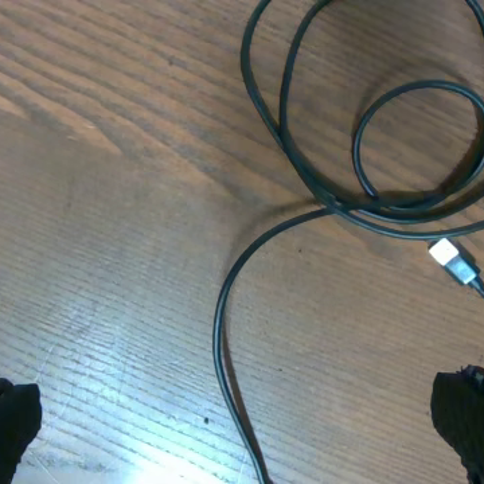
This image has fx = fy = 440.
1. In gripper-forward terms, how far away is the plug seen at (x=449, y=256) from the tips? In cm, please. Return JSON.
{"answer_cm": 16.8}
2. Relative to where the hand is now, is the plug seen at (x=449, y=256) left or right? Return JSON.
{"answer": "right"}
